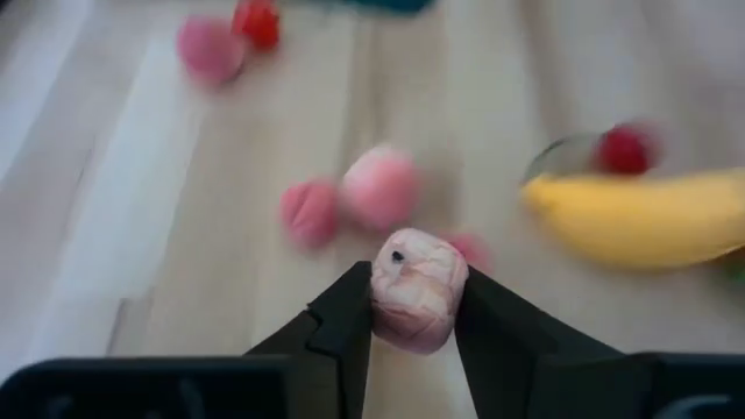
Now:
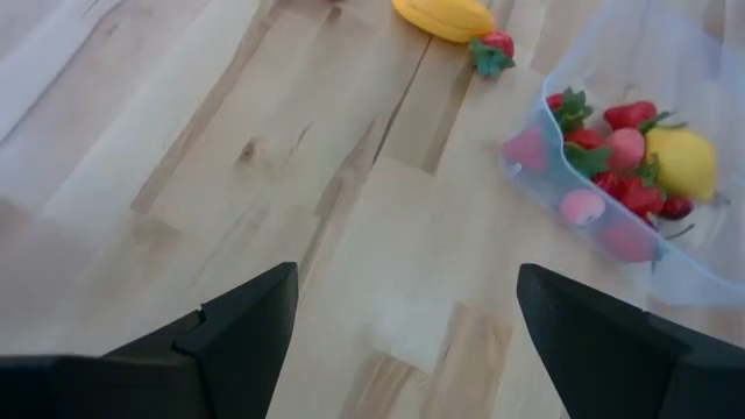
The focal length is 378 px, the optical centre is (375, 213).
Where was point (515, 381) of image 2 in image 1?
out of view
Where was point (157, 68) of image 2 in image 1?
out of view
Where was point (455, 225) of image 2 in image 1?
out of view
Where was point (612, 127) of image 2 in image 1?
out of view
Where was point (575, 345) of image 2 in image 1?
on the gripper
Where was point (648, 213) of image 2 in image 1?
out of view
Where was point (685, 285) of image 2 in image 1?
out of view
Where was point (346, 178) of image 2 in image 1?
out of view
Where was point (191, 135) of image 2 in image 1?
out of view
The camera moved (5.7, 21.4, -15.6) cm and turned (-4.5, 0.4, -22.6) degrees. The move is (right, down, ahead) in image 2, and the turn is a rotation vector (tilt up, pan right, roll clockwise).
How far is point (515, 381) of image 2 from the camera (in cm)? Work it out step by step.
Same point in image 1: out of view, so can't triangulate
Depth ≈ 24.3 cm
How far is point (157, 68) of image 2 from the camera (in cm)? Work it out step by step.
Same point in image 1: out of view, so can't triangulate
Depth ≈ 27.3 cm
